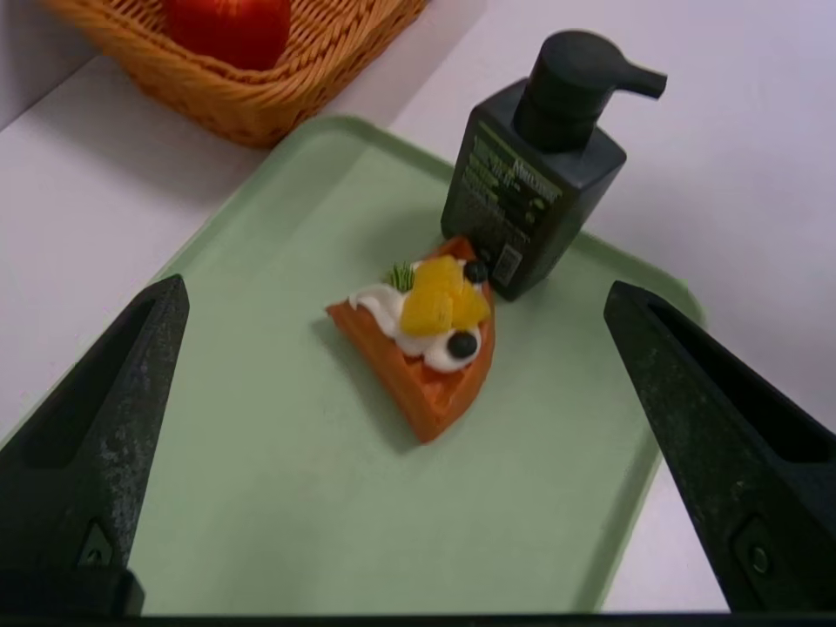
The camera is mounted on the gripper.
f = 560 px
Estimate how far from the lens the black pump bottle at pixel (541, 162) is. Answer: 22.8 cm
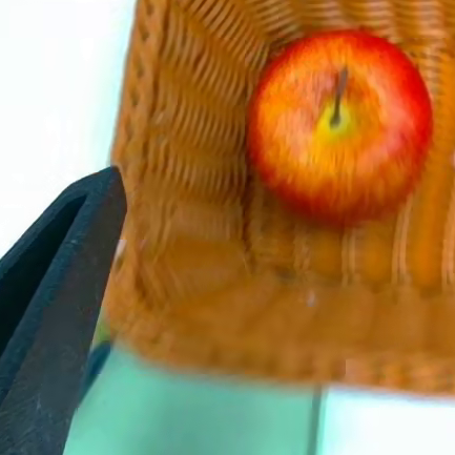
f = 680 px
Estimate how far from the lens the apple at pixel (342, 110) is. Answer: 26.3 cm
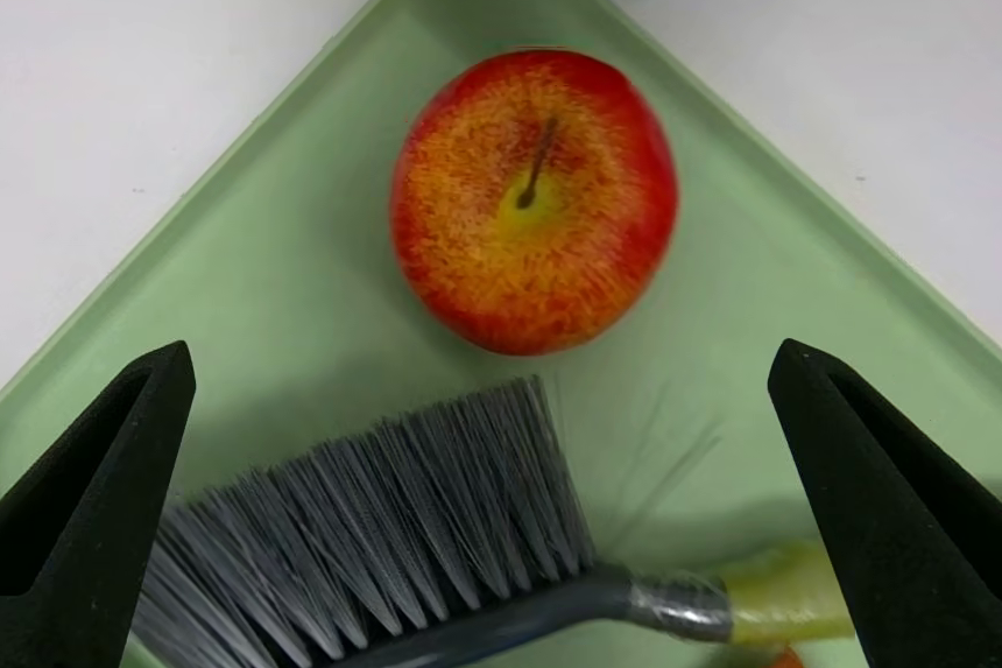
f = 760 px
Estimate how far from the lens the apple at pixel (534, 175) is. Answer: 18.6 cm
